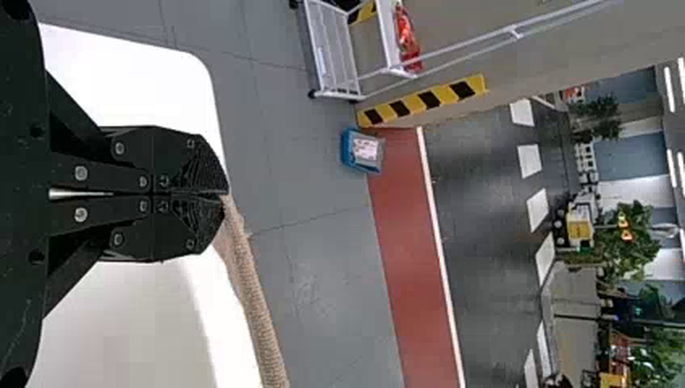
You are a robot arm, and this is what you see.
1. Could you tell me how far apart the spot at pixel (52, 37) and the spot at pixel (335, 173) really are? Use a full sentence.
The spot at pixel (52, 37) and the spot at pixel (335, 173) sit about 1.70 meters from each other.
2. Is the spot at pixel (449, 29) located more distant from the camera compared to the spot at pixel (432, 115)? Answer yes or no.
No
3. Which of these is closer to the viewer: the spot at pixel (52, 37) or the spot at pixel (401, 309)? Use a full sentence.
Between the spot at pixel (52, 37) and the spot at pixel (401, 309), the one more in the foreground is the spot at pixel (52, 37).
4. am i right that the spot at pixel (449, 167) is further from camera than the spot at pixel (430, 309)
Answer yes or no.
Yes
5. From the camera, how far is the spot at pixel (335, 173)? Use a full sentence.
Measured from the camera, the spot at pixel (335, 173) is 2.07 meters away.
